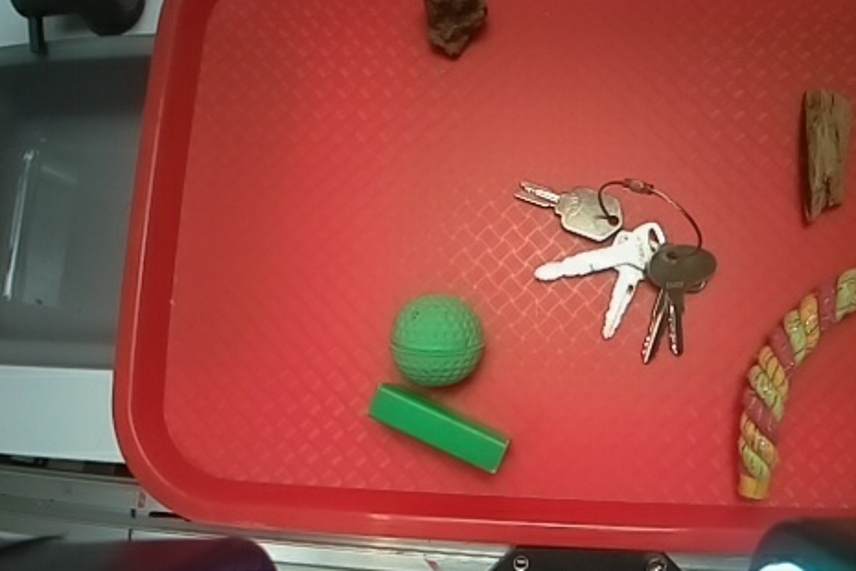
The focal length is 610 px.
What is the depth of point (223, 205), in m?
0.33
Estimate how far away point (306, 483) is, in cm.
31.7
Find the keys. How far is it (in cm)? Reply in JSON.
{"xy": [624, 256], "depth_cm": 31.5}
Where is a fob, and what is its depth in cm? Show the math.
Position in the image: (682, 268)
Edge pixels: (644, 361), (690, 245)
Size in the image = √((690 - 644)² + (361 - 245)²) = 125 px
Physical size ≈ 6.5 cm
Distance = focal length × physical size / size in the image = 610 × 6.5 / 125 = 31.7 cm
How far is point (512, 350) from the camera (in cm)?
31.7
